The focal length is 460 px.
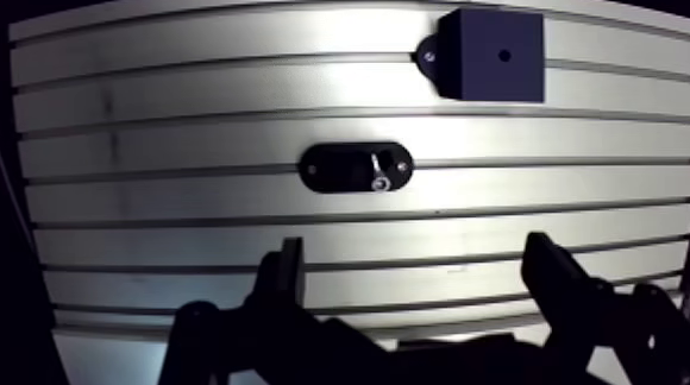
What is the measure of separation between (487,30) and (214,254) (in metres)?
0.32

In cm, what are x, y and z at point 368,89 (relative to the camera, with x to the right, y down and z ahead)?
(2.1, -9.3, 40.6)

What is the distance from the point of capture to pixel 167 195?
419 mm

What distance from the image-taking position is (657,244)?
0.47 meters

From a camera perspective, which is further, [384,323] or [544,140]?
[384,323]

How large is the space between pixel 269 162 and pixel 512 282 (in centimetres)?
28.3

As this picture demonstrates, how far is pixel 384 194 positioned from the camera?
1.414 ft

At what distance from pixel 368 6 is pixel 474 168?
0.602 feet

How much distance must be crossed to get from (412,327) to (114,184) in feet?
1.12

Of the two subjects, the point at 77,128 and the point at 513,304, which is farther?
the point at 513,304

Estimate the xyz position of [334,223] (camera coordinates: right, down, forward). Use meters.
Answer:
(-0.010, 0.030, 0.436)

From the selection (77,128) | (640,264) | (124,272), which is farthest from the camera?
(640,264)

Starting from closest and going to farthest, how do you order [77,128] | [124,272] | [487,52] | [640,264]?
[487,52] < [77,128] < [124,272] < [640,264]

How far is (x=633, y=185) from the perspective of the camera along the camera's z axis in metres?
0.45

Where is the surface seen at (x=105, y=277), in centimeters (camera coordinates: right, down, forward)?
(-25.7, 9.1, 43.6)

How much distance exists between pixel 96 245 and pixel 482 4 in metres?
0.46

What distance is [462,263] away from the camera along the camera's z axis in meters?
0.46

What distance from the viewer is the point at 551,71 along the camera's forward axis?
1.345ft

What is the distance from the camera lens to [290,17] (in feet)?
1.27

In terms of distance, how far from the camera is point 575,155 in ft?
1.42

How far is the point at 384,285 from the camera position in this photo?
1.492 feet

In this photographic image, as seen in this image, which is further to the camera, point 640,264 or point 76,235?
point 640,264

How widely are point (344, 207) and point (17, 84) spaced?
1.215 ft
